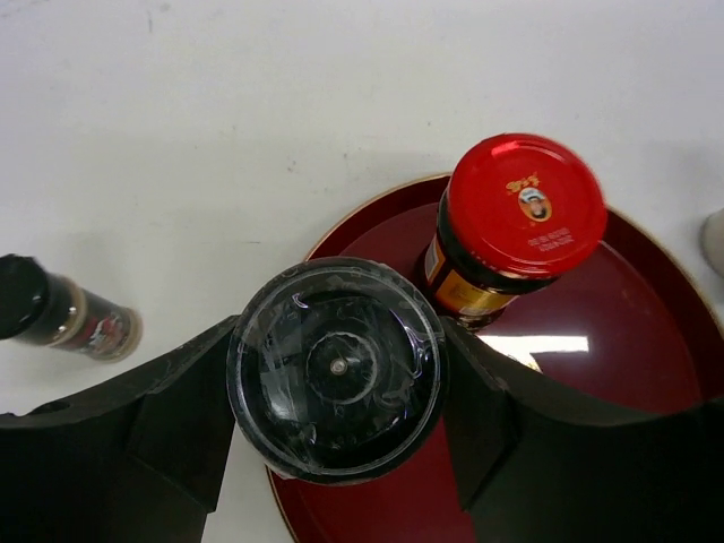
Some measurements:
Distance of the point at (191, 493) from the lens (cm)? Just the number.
9.9
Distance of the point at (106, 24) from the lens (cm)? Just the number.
38.2
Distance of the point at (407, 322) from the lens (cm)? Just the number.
12.7
